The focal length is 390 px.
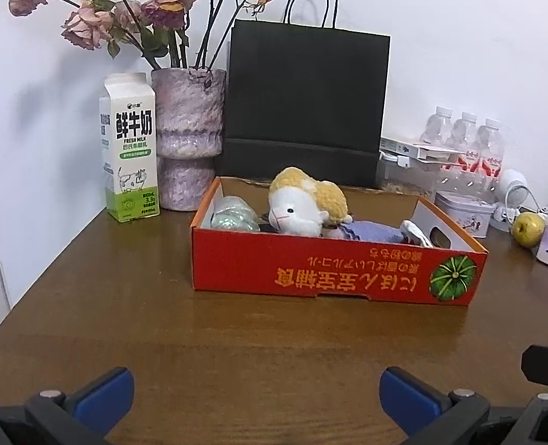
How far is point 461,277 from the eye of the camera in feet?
1.303

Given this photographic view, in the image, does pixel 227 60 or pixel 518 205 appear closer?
pixel 227 60

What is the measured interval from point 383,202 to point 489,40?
469mm

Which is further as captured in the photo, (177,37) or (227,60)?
(227,60)

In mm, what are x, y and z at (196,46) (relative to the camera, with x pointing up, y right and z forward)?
(332, -138, 656)

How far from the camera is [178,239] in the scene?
531 millimetres

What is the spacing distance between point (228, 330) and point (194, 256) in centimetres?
8.6

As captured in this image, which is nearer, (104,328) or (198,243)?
(104,328)

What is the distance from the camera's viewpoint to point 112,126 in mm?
523

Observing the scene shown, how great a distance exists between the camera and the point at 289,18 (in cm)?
64.6

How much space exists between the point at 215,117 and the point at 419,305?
41.4 cm

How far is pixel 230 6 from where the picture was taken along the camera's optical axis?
63.4cm

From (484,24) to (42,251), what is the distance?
1.092 m

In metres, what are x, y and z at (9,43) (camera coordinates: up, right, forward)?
(0.402, -0.541, 0.605)

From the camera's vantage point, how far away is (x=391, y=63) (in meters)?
0.685

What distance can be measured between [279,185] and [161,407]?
0.293 metres

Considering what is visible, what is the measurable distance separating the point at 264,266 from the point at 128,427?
21.1 centimetres

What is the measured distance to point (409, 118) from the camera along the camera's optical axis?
2.370 ft

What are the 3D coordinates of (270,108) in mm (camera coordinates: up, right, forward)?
(183, -5, 601)

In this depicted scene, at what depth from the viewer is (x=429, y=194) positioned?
2.178ft

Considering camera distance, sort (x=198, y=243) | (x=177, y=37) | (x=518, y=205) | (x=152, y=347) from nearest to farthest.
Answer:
(x=152, y=347) → (x=198, y=243) → (x=177, y=37) → (x=518, y=205)

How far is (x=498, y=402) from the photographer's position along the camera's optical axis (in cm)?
26.2

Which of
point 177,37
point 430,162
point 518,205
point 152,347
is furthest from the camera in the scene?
point 518,205
